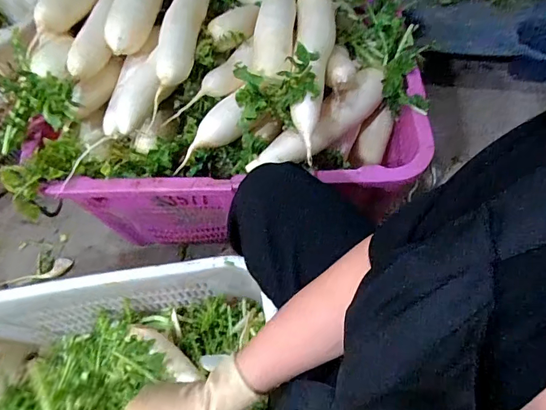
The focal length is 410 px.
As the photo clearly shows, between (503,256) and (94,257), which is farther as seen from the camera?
(94,257)

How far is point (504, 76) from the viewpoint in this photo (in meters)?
1.08

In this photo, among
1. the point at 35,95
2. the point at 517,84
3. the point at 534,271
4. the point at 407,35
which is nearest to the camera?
the point at 534,271

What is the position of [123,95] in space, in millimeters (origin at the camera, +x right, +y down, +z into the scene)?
(-233, -171, 653)

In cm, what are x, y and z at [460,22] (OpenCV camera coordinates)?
(48.3, -46.9, 102.8)

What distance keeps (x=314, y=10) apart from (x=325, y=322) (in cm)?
52.8

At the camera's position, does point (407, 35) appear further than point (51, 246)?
No

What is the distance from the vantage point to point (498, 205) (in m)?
0.25

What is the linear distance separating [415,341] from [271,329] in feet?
0.60

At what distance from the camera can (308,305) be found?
41.2 cm

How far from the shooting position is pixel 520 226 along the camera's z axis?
0.23 meters

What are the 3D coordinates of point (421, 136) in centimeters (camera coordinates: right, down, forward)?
(25.0, -11.6, 67.9)

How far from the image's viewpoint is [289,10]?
2.303ft

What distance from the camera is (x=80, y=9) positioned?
2.427 feet

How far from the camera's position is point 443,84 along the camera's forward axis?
1.10 meters

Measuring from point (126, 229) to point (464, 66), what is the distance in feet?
3.04

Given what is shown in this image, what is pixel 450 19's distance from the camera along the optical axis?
3.484 feet

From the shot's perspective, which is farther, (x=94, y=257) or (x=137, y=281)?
(x=94, y=257)

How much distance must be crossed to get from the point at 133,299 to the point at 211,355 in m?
0.18

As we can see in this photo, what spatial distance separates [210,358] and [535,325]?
0.56 meters

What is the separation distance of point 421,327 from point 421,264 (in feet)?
0.16

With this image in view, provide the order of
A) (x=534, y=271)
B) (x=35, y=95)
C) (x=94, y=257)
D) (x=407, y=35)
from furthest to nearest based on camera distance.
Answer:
(x=94, y=257) > (x=407, y=35) > (x=35, y=95) > (x=534, y=271)

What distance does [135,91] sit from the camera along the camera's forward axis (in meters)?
0.64
